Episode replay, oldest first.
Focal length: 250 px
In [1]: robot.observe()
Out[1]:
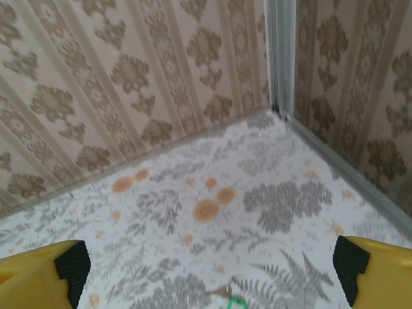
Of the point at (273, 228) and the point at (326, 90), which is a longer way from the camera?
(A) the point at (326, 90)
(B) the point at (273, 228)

(A)

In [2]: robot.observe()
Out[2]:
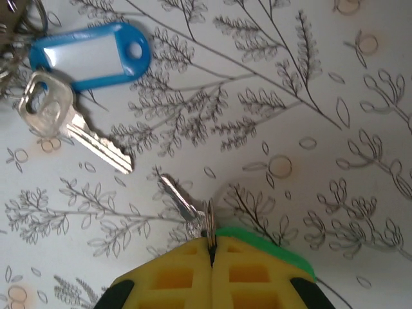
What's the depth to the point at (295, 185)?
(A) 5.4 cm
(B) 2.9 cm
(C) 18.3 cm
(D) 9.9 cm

(D)

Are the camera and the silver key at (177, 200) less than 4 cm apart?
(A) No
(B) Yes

(A)

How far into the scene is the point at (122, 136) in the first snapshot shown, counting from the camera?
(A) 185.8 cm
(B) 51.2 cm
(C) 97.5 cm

(B)

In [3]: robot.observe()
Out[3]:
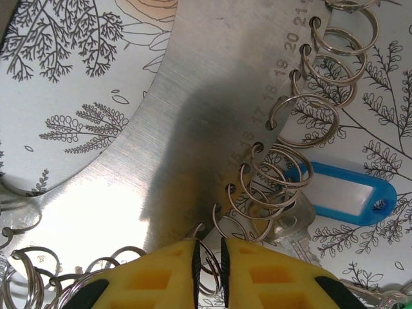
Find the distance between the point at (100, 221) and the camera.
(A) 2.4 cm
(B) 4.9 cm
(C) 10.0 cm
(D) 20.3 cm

(C)

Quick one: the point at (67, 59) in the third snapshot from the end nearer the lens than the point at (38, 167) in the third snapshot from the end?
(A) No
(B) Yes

(B)

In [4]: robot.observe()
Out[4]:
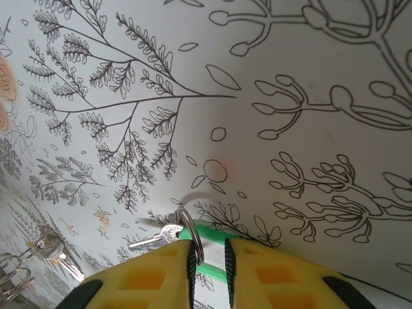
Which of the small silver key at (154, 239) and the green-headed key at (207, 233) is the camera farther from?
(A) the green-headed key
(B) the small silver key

(B)

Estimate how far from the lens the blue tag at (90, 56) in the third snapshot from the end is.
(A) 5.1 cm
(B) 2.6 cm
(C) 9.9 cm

(C)

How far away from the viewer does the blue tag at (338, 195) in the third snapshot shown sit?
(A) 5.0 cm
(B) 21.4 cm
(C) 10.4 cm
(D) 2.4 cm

(C)

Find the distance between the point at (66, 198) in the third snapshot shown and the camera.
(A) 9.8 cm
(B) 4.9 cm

(A)

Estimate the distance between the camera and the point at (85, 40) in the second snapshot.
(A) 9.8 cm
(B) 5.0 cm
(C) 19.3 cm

(A)

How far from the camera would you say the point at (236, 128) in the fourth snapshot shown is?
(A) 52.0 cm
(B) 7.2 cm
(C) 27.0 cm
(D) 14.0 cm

(B)

